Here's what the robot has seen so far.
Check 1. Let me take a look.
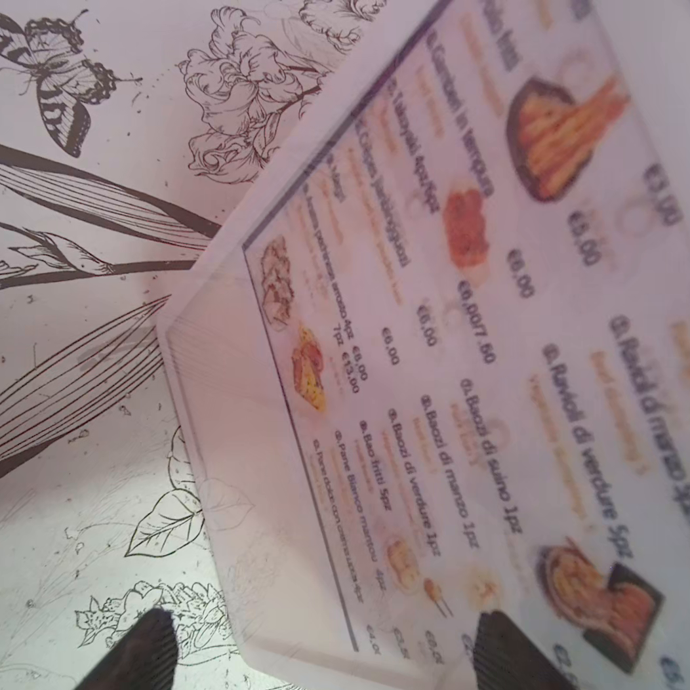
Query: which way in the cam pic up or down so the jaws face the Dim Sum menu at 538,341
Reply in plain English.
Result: To be aimed dead at the Dim Sum menu at 538,341, I should move in my camera view up.
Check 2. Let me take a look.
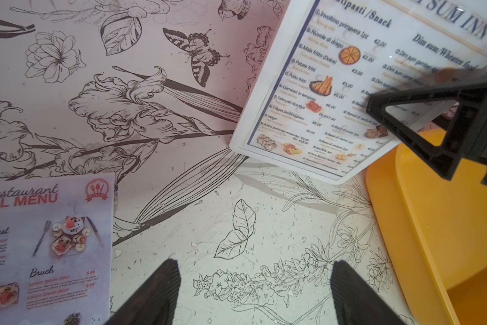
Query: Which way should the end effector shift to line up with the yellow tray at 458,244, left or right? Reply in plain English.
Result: In the photo, the yellow tray at 458,244 is found to the right of the gripper.
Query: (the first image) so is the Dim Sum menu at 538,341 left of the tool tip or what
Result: No
